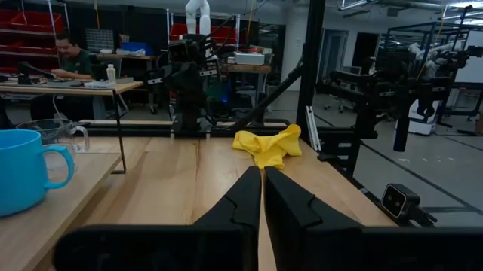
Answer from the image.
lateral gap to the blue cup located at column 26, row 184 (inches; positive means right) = -11.4
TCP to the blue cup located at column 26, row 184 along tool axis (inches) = 6.8
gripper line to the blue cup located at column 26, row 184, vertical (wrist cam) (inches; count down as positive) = +4.2
